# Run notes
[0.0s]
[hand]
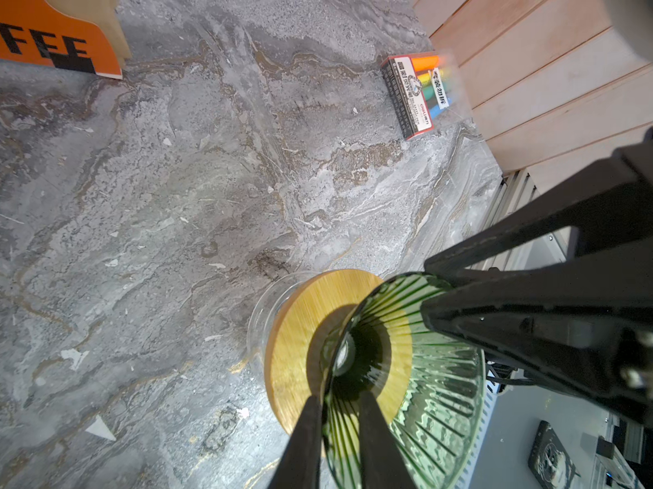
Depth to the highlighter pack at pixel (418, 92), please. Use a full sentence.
Looking through the camera, the highlighter pack at pixel (418, 92) is about 35.2 cm away.
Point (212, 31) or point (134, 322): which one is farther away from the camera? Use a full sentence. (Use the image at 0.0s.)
Of point (212, 31) and point (134, 322), the one with the larger depth is point (212, 31).
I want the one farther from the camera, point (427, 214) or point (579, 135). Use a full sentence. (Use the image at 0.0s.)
Measured from the camera, the farther of point (427, 214) and point (579, 135) is point (579, 135).
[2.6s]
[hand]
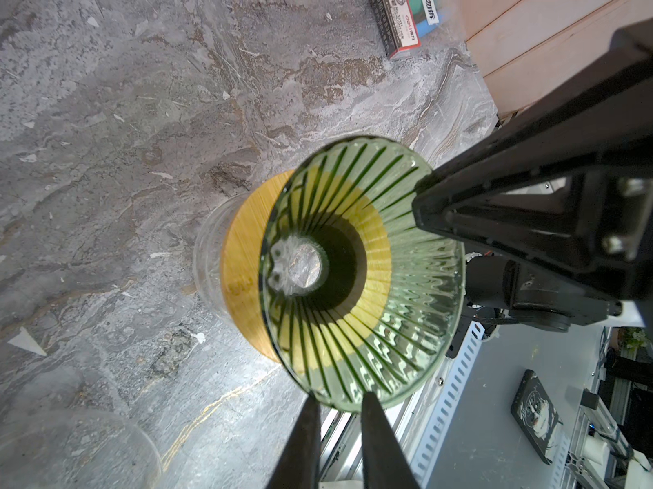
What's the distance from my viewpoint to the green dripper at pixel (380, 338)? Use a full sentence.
The scene depth at the green dripper at pixel (380, 338) is 13.3 cm.
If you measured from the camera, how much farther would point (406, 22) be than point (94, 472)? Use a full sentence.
With point (94, 472) set to zero depth, point (406, 22) sits at 13.0 cm.
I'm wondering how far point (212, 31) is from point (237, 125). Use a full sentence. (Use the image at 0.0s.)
Point (237, 125) and point (212, 31) are 7.9 cm apart.
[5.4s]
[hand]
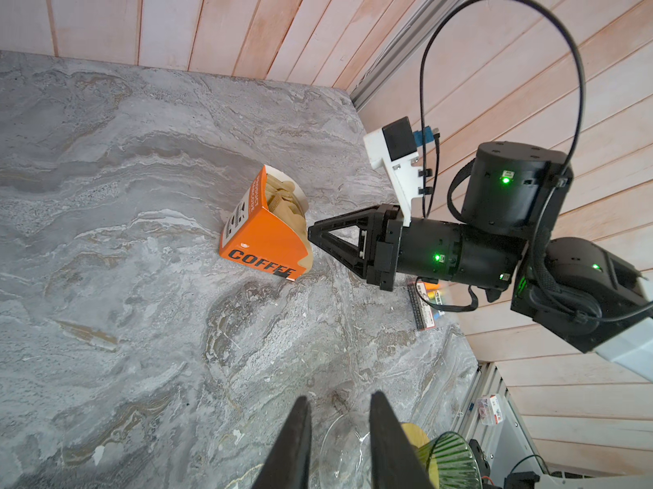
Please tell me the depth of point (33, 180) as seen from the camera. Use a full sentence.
In this image, the depth of point (33, 180) is roughly 27.6 cm.
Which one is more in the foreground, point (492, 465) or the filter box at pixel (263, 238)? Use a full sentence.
In the comparison between point (492, 465) and the filter box at pixel (263, 238), the closer to the camera is the filter box at pixel (263, 238).
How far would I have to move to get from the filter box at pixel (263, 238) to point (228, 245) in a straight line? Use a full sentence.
A straight line from the filter box at pixel (263, 238) to point (228, 245) would be 4.7 cm long.
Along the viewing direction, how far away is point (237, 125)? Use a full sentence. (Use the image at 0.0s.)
In camera coordinates, point (237, 125) has a depth of 25.4 cm.
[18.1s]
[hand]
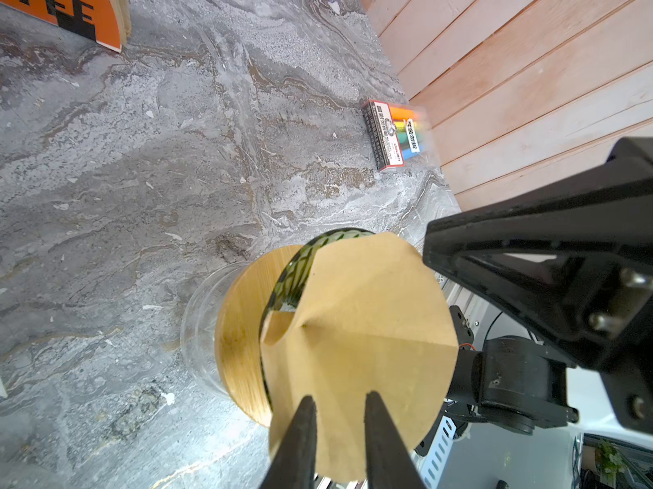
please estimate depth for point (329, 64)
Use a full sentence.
Point (329, 64) lies at roughly 37.5 cm from the camera.
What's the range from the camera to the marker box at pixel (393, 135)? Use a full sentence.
The camera's distance to the marker box at pixel (393, 135) comes out to 39.9 cm.
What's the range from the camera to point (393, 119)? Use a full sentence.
Point (393, 119) is at a depth of 40.6 cm.
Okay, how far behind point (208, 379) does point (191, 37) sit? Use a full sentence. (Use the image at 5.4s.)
Point (191, 37) is farther from the camera than point (208, 379) by 7.6 cm.
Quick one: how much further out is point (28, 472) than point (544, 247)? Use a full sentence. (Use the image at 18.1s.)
The difference in camera distance, point (28, 472) minus point (544, 247), is 7.2 cm.
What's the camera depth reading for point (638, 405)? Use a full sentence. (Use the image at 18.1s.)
Seen from the camera, point (638, 405) lies at a depth of 8.6 cm.
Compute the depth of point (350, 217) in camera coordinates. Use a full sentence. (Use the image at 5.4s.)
The photo places point (350, 217) at a depth of 28.6 cm.
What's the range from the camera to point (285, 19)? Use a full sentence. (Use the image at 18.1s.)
The photo places point (285, 19) at a depth of 34.7 cm.
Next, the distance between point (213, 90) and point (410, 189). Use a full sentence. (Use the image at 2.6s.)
A string stretched from point (213, 90) to point (410, 189) would measure 18.9 cm.
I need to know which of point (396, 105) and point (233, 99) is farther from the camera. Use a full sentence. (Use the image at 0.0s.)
Between point (396, 105) and point (233, 99), the more distant from the lens is point (396, 105).
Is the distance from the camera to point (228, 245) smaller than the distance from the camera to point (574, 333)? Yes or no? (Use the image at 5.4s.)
no
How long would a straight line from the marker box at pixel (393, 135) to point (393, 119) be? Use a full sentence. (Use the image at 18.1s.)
The segment joining the marker box at pixel (393, 135) and point (393, 119) has a length of 2.6 cm.
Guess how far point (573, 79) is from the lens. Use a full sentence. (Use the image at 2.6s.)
Point (573, 79) appears at a camera distance of 9.3 cm.
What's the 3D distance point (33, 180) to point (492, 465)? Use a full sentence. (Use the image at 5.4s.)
The actual distance between point (33, 180) and point (492, 465) is close to 83.6 cm.
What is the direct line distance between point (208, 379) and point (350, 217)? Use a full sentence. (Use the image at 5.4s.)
Taking depth into account, point (208, 379) and point (350, 217) are 22.4 cm apart.
